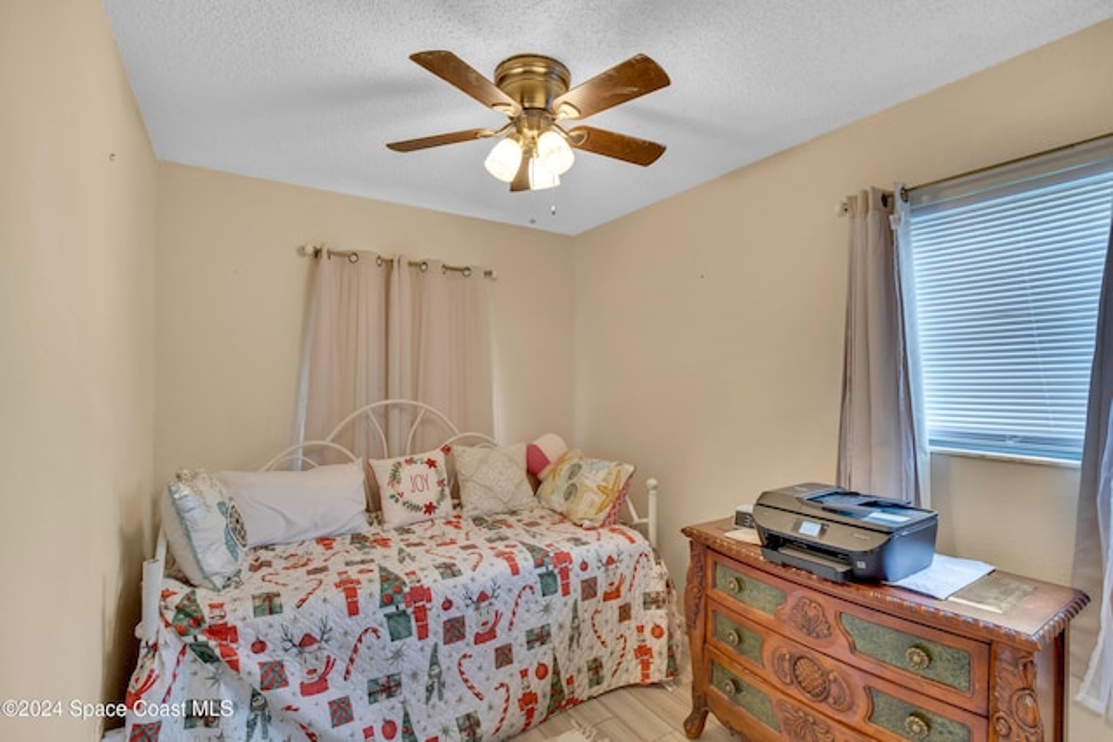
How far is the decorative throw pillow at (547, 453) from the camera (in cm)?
332.0
